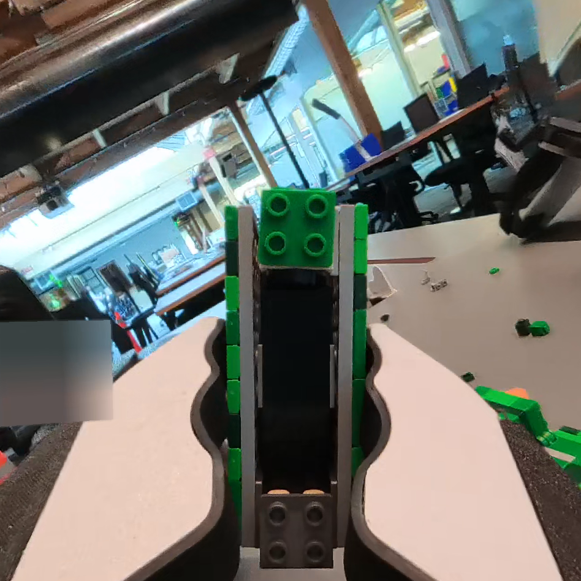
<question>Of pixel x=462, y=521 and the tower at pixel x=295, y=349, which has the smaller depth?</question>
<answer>pixel x=462, y=521</answer>
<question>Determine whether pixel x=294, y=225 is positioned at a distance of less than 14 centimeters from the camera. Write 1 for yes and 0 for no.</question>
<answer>1</answer>
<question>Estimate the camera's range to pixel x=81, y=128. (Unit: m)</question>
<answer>5.130</answer>
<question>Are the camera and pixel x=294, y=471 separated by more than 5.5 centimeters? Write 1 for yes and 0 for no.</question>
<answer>1</answer>
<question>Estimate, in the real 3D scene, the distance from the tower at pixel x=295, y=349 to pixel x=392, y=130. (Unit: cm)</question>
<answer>503.6</answer>
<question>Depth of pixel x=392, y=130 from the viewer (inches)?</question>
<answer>190.9</answer>
